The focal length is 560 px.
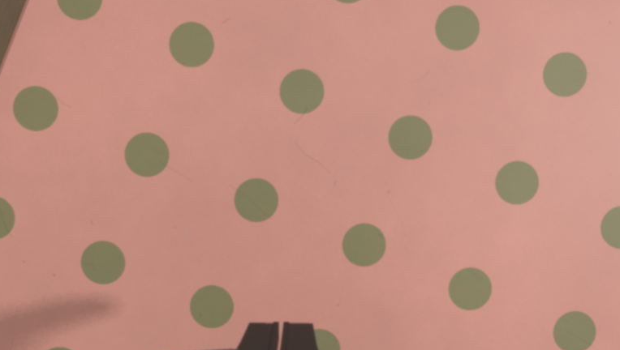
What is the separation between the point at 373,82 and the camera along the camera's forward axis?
18.8 cm

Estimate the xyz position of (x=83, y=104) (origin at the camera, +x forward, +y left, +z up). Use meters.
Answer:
(0.186, 0.076, 0.024)

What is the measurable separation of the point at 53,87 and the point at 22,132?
19mm

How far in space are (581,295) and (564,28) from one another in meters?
0.09

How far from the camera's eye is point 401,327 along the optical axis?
0.19 meters

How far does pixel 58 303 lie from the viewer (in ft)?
0.62

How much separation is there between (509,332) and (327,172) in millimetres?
85

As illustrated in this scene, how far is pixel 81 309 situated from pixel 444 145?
13.6 centimetres

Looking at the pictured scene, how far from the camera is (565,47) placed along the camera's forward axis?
188 mm

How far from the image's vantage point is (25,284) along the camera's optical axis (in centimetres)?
18.9

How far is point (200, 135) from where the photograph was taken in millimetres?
187

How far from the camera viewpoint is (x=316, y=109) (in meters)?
0.19

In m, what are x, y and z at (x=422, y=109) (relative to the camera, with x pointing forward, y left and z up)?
(0.188, -0.038, 0.022)

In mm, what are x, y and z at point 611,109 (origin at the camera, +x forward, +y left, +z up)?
(190, -103, 22)

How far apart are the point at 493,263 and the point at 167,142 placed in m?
0.12

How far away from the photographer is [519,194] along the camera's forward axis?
0.626ft

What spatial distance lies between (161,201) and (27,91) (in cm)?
5.8

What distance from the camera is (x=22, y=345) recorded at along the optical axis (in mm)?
190
